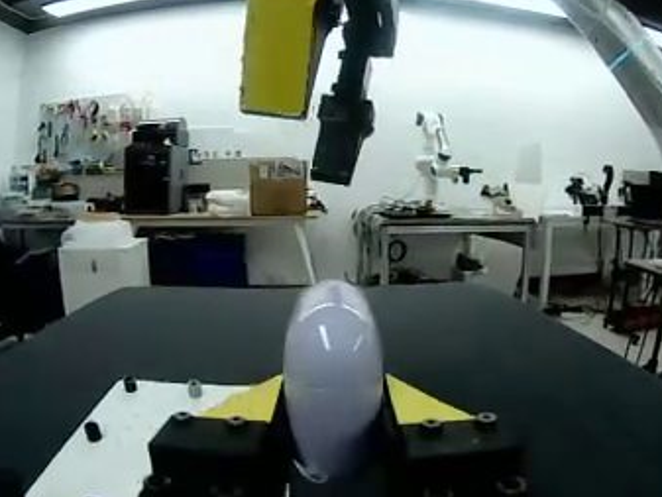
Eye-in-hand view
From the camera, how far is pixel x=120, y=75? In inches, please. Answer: I'd say 115.1 in.
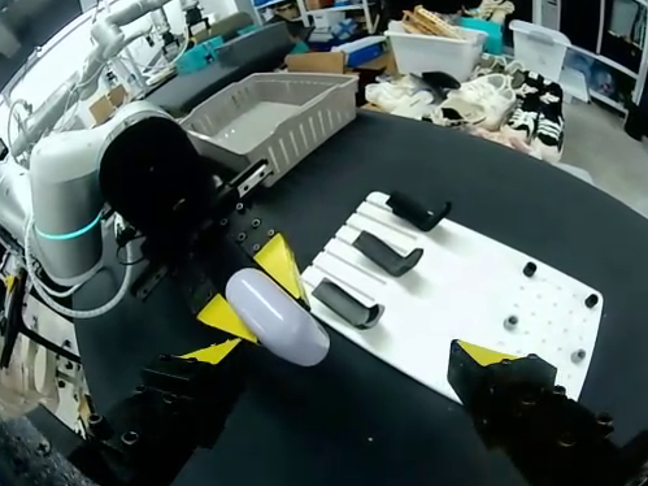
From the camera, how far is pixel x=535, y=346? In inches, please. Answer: I'd say 6.8 in.
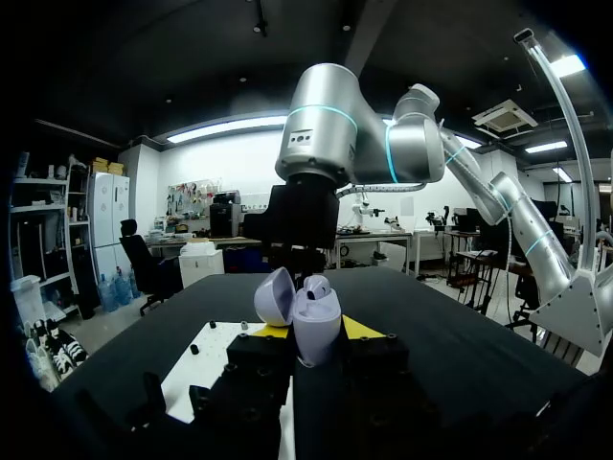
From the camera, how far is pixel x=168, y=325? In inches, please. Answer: I'd say 11.2 in.
